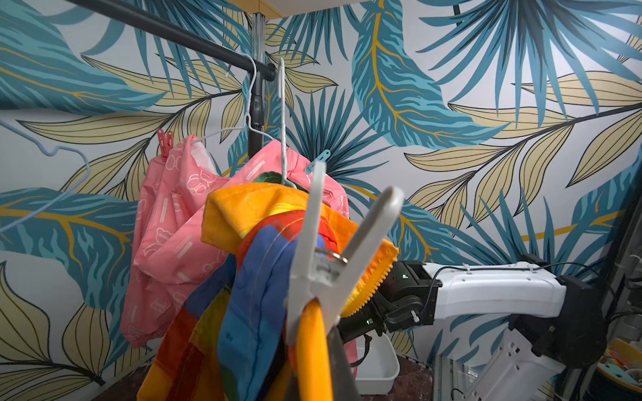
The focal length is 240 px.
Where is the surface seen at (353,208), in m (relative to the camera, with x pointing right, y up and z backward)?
(0.107, -0.024, -0.777)

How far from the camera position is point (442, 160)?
2.068 feet

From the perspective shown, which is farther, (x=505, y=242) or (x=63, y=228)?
(x=505, y=242)

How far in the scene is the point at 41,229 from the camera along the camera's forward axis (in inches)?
18.13

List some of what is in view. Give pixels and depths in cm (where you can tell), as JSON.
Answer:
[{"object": "white bin", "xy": [378, 367], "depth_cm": 67.8}, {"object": "pale grey clothespin", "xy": [330, 255]}]

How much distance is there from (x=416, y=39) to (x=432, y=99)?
5.81 inches

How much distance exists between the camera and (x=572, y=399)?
583mm

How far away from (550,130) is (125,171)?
989 mm

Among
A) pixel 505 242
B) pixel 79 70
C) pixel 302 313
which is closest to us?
pixel 302 313

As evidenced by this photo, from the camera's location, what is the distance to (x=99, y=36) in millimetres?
493

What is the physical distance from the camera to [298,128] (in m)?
0.823

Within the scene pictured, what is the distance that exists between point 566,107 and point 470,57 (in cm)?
22.3

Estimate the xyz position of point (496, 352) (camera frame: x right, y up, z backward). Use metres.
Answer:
(0.301, -0.244, -0.401)

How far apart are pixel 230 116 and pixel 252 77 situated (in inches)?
16.81

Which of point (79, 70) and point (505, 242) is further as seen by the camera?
point (505, 242)

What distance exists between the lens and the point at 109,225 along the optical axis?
0.559 metres

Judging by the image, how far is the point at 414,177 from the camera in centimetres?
67.1

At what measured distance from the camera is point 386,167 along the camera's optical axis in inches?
27.63
